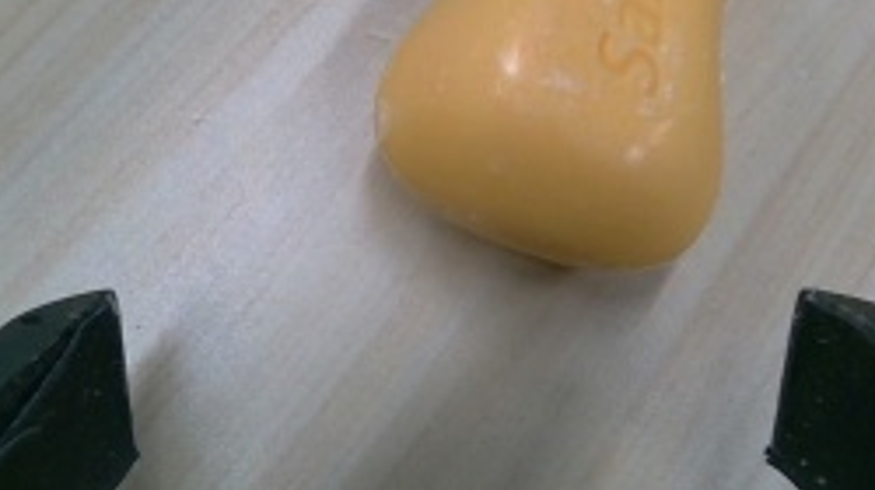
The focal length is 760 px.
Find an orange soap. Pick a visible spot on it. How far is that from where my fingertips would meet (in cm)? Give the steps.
Where the fingertips would meet: pixel (443, 327), depth ≈ 11.4 cm
Orange soap: pixel (551, 99), depth ≈ 9.8 cm
Forward = object depth − fingertip depth = 9.8 − 11.4 = -1.6 cm
Right of the fingertips ≈ 1.3 cm
Down from the fingertips ≈ -3.0 cm
Total distance = √(forward² + right² + down²) = √((-1.6)² + 1.3² + (-3.0)²) = 3.6 cm
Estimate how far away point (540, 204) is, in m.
0.102
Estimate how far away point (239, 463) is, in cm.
11.5
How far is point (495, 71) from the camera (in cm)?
9.8
